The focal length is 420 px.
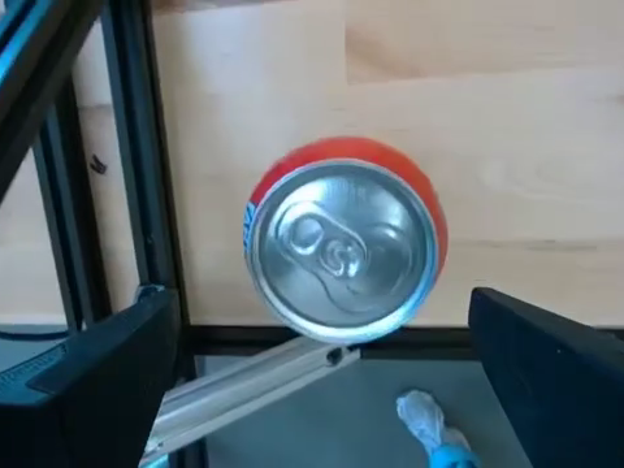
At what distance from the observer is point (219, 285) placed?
0.859 feet

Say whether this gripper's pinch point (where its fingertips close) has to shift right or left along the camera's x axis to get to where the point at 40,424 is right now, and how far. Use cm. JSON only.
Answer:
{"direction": "left", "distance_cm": 4.0}

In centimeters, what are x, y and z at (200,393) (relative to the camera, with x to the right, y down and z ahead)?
(-5.7, 8.1, 21.0)

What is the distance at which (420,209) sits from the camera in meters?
0.120

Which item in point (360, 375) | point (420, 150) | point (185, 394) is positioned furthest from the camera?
point (360, 375)

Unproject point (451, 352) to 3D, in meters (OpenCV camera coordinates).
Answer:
(0.084, 0.072, 0.257)

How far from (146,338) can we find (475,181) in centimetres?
19.7

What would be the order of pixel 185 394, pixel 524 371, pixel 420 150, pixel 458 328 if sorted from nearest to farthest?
pixel 524 371 < pixel 185 394 < pixel 420 150 < pixel 458 328

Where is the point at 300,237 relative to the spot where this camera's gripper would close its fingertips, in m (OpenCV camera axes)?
(-0.007, -0.019, 0.014)

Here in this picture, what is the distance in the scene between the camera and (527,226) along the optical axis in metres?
0.234

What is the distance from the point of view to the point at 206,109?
9.31 inches

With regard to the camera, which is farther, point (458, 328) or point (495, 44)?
point (458, 328)

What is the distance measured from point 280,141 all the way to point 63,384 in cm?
19.4

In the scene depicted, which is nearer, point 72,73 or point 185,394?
point 185,394

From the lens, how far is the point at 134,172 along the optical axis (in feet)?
0.750

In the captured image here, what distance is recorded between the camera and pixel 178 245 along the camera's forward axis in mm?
254

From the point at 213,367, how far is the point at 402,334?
0.123 meters

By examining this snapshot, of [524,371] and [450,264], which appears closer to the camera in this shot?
[524,371]

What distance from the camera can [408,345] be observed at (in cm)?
25.9

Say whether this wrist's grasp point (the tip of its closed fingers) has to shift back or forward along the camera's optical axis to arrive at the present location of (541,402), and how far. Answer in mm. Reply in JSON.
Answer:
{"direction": "back", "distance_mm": 27}

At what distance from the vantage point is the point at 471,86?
22.1cm

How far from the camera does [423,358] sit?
261 millimetres

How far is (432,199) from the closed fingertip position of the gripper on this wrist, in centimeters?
4.5

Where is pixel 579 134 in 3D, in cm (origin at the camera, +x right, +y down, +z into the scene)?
(13.6, -5.1, 22.1)

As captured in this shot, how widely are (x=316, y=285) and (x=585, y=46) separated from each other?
19.0cm

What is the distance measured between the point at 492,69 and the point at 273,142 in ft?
0.389

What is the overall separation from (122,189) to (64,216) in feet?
0.124
